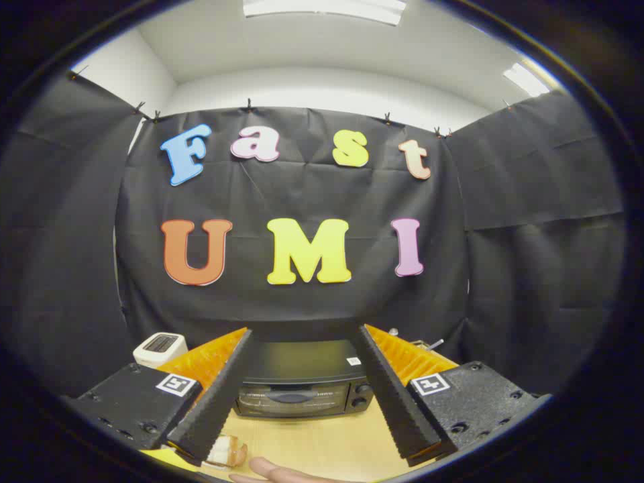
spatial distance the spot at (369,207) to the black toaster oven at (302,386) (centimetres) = 90.2
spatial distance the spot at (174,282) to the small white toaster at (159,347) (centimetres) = 35.1
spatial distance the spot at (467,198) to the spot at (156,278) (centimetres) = 169.5
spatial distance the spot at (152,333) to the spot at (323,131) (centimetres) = 143.1
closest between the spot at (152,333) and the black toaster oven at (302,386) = black toaster oven at (302,386)
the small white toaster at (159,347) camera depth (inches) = 17.5
